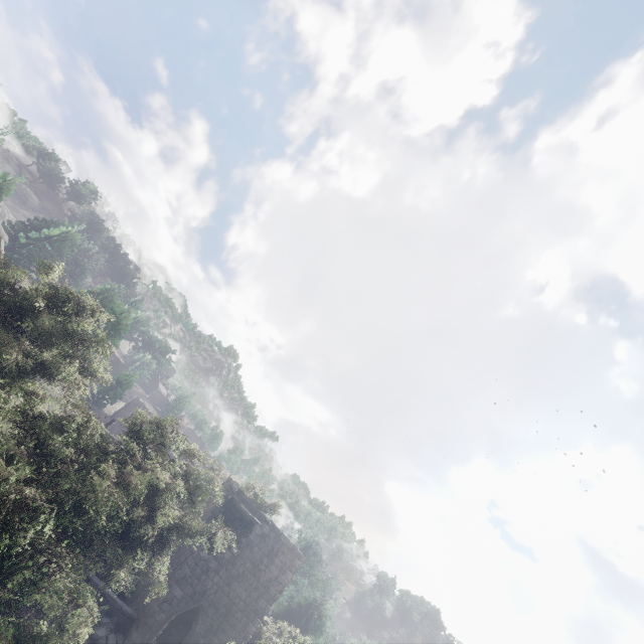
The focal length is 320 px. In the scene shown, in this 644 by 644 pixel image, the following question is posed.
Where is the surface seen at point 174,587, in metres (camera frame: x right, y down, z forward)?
(-8.42, 15.14, 18.39)

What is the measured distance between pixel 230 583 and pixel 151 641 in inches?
178

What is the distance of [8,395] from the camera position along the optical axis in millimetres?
12508

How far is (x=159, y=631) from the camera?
58.1ft

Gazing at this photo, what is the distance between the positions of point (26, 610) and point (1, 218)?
7242cm

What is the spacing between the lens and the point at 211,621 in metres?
19.0

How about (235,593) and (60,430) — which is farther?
(235,593)

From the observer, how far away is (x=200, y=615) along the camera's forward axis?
61.6ft

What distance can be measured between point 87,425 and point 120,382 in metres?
32.0

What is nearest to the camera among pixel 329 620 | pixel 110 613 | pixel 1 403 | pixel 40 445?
pixel 40 445

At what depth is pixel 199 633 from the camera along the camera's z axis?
61.1 feet

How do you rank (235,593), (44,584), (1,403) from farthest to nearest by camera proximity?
1. (235,593)
2. (1,403)
3. (44,584)

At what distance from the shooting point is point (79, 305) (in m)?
15.8

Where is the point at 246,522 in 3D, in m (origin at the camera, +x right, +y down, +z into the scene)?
(-5.62, 14.85, 23.81)

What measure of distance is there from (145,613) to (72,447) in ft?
47.0

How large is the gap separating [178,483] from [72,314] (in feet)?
36.0

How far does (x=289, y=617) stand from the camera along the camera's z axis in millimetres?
30359

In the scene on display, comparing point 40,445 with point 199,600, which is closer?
point 40,445

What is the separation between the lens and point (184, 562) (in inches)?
784

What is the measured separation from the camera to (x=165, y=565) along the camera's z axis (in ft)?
47.9

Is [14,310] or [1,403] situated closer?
[1,403]

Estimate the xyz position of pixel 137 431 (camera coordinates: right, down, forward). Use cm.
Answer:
(-761, 450, 1327)

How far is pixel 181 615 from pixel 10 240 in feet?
141
